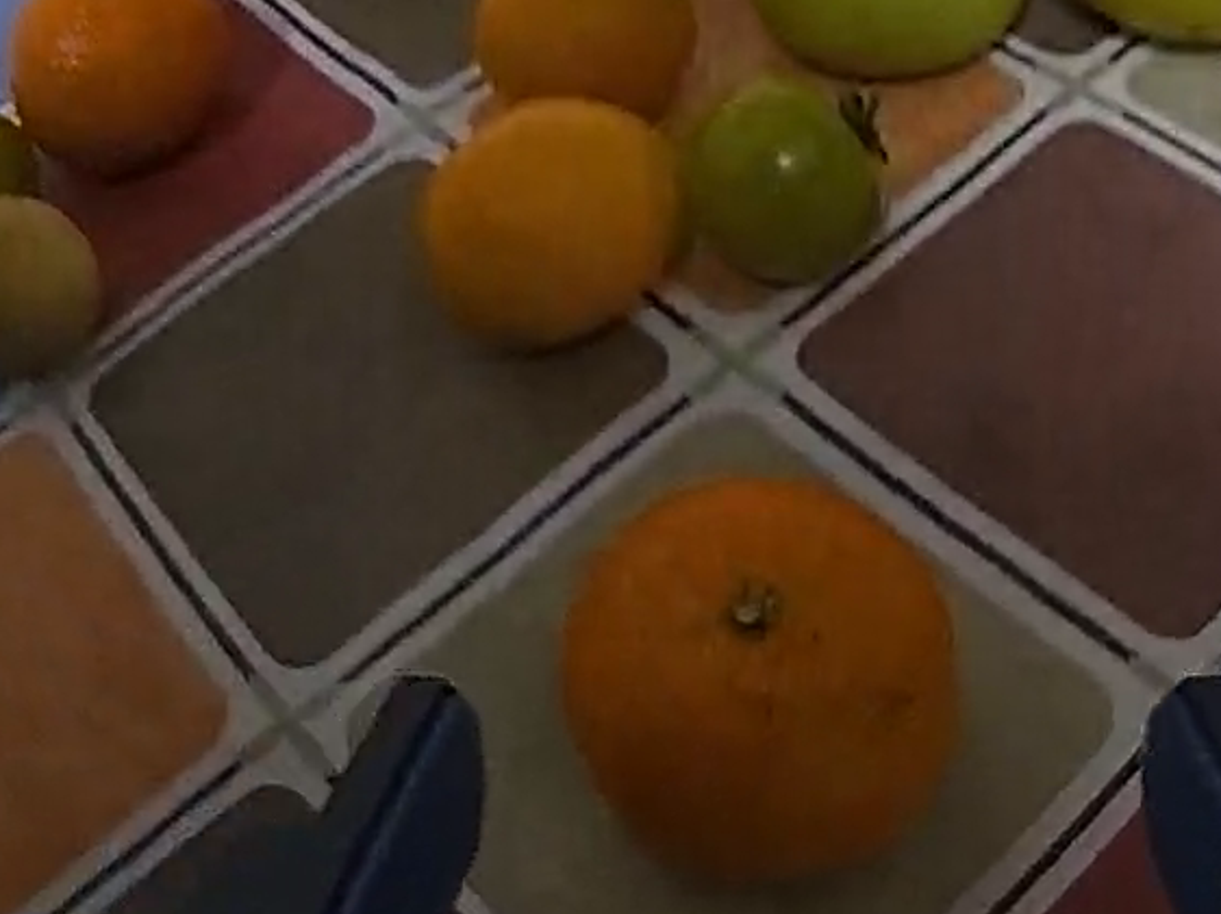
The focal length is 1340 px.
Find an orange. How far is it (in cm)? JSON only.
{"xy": [763, 691], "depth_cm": 12.1}
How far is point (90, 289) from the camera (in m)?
0.186
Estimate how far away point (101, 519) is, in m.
0.173
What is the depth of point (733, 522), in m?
0.134
